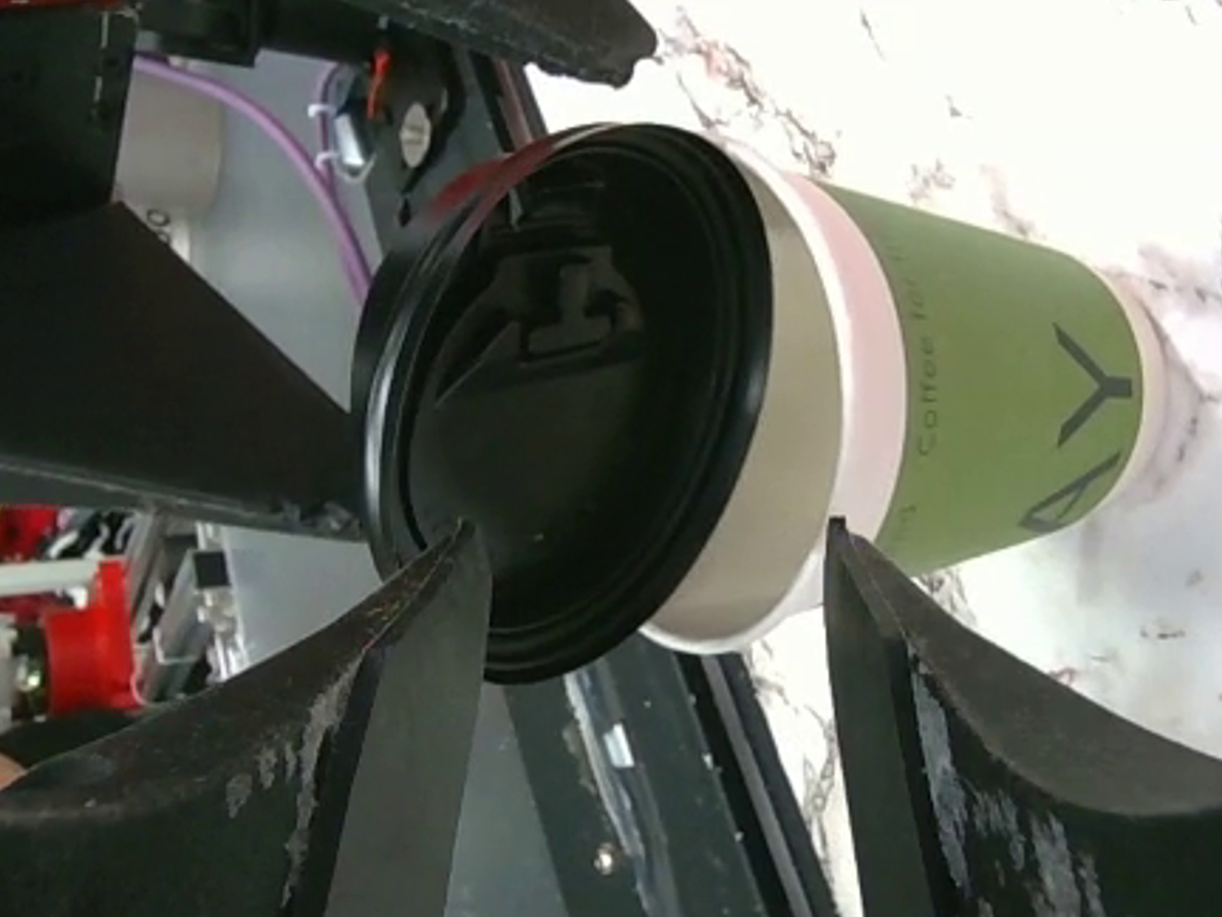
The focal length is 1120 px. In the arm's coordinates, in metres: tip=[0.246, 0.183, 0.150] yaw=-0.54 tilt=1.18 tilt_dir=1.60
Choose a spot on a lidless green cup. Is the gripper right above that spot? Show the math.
Lidless green cup: pixel (963, 383)
Where the gripper would land: (802, 552)
Offset right in the image ≈ 0.004 m
Offset up in the image ≈ 0.026 m
Image right, in the arm's axes = (cos(yaw), sin(yaw)) = (cos(-0.54), sin(-0.54)) = (0.858, -0.514)
Image up, in the arm's axes = (-sin(yaw), cos(yaw)) = (0.514, 0.858)
Move = offset right × image right + offset up × image up = 0.004 × (0.858, -0.514) + 0.026 × (0.514, 0.858) = (0.017, 0.020) m
New position = tip + move = (0.246, 0.183) + (0.017, 0.020) = (0.263, 0.203) m
Distance to move = √(0.017² + 0.020²) = 0.026 m
Lined up (within 0.02 m)? 0.026 ≥ 0.02, so no
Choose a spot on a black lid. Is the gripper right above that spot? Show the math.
Black lid: pixel (567, 329)
Where the gripper would land: (802, 552)
Offset right in the image ≈ -0.025 m
Offset up in the image ≈ 0.034 m
Image right, in the arm's axes = (cos(yaw), sin(yaw)) = (cos(-0.54), sin(-0.54)) = (0.858, -0.514)
Image up, in the arm's axes = (-sin(yaw), cos(yaw)) = (0.514, 0.858)
Move = offset right × image right + offset up × image up = -0.025 × (0.858, -0.514) + 0.034 × (0.514, 0.858) = (-0.004, 0.042) m
New position = tip + move = (0.246, 0.183) + (-0.004, 0.042) = (0.242, 0.225) m
Distance to move = √((-0.004)² + 0.042²) = 0.042 m
Lined up (within 0.02 m)? 0.042 ≥ 0.02, so no
